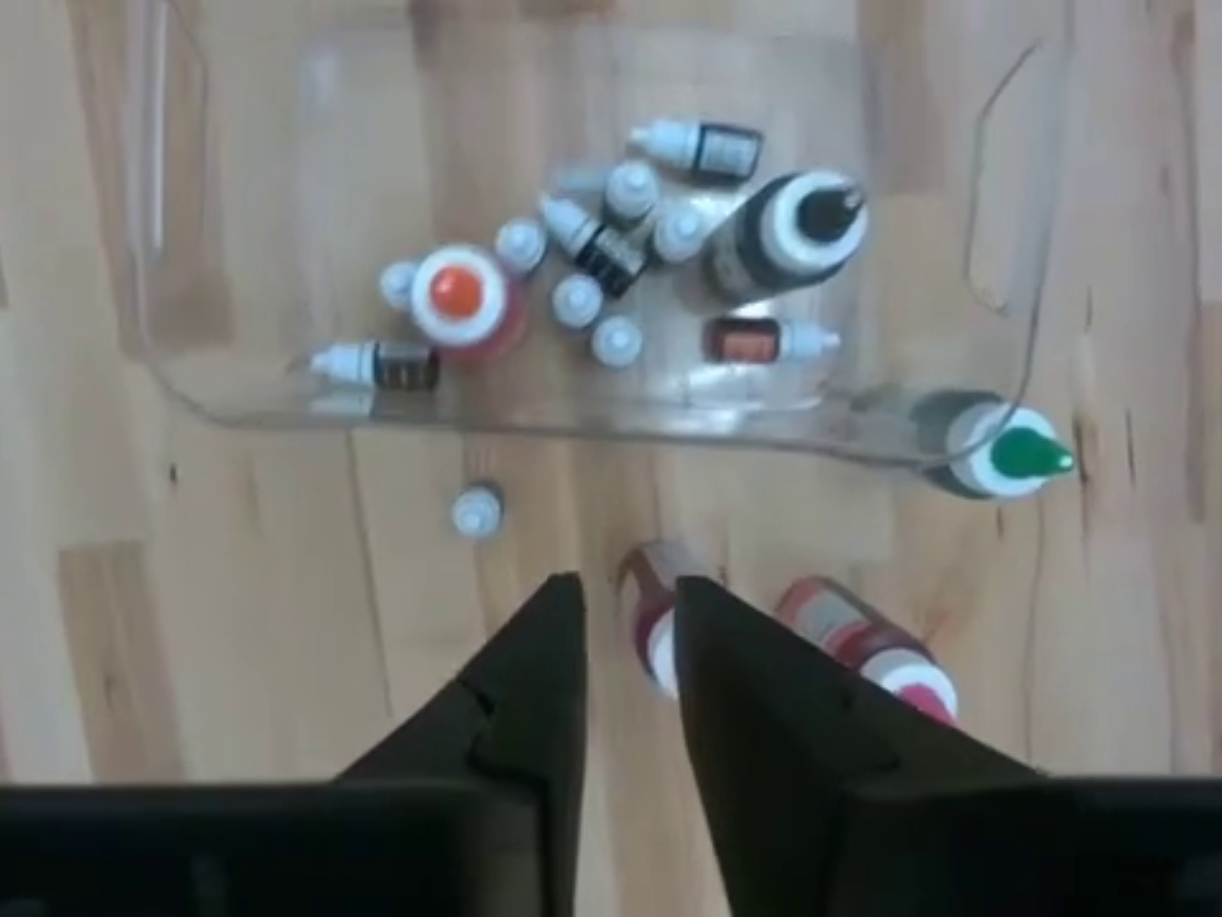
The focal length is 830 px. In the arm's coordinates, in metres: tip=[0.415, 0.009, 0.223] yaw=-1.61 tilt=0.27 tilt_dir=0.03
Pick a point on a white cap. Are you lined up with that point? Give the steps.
White cap: pixel (579, 296)
Going straight down, the gripper lands at: (586, 457)
Error right in the image ≈ -0.004 m
Error up in the image ≈ 0.061 m
Image right, in the arm's axes = (cos(yaw), sin(yaw)) = (cos(-1.61), sin(-1.61)) = (-0.039, -0.999)
Image up, in the arm's axes = (-sin(yaw), cos(yaw)) = (0.999, -0.039)
Move = error right × image right + error up × image up = -0.004 × (-0.039, -0.999) + 0.061 × (0.999, -0.039) = (0.061, 0.002) m
New position = tip + move = (0.415, 0.009) + (0.061, 0.002) = (0.476, 0.011) m
Length of the move = √(0.061² + 0.002²) = 0.061 m
Lined up (within 0.02 m)? 0.061 ≥ 0.02, so no
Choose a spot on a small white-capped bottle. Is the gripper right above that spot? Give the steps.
Small white-capped bottle: pixel (714, 151)
Going straight down, the gripper lands at: (586, 457)
Error right in the image ≈ 0.045 m
Error up in the image ≈ 0.117 m
Image right, in the arm's axes = (cos(yaw), sin(yaw)) = (cos(-1.61), sin(-1.61)) = (-0.039, -0.999)
Image up, in the arm's axes = (-sin(yaw), cos(yaw)) = (0.999, -0.039)
Move = error right × image right + error up × image up = 0.045 × (-0.039, -0.999) + 0.117 × (0.999, -0.039) = (0.115, -0.050) m
New position = tip + move = (0.415, 0.009) + (0.115, -0.050) = (0.530, -0.041) m
Length of the move = √(0.115² + (-0.050)²) = 0.125 m
Lined up (within 0.02 m)? 0.125 ≥ 0.02, so no
